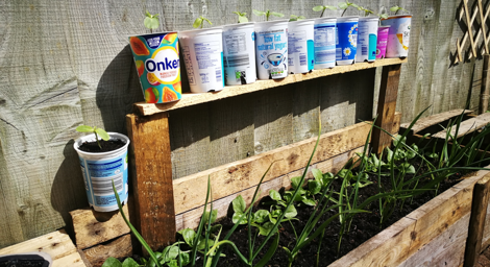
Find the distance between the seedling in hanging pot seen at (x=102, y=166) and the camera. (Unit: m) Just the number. 0.921
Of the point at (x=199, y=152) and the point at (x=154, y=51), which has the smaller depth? point at (x=154, y=51)
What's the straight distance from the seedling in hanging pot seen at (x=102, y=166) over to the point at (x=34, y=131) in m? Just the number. 0.141
